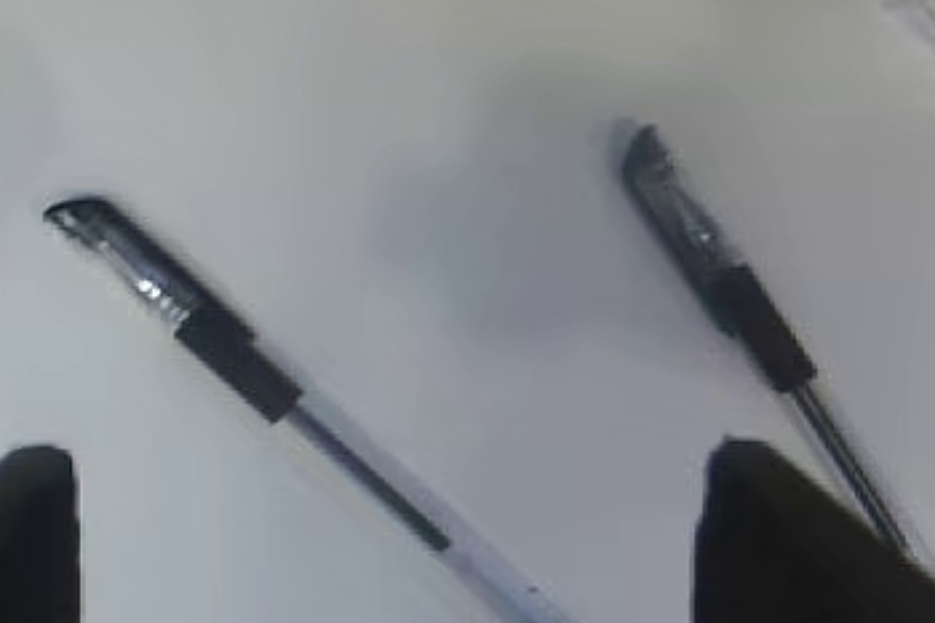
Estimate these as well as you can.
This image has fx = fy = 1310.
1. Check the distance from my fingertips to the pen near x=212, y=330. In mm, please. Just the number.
170
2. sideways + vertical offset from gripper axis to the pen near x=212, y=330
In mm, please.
left 37, down 58
